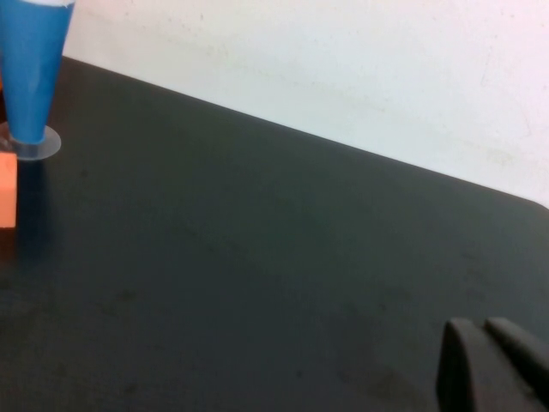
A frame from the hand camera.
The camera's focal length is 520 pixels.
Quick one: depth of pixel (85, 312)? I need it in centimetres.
I'd say 32 centimetres.
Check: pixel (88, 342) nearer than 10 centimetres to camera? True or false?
false
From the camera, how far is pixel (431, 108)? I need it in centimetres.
Close to 59 centimetres.
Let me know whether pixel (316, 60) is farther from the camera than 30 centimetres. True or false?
true
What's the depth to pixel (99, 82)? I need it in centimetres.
Close to 52 centimetres.
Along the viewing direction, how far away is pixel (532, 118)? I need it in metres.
About 0.60 metres.
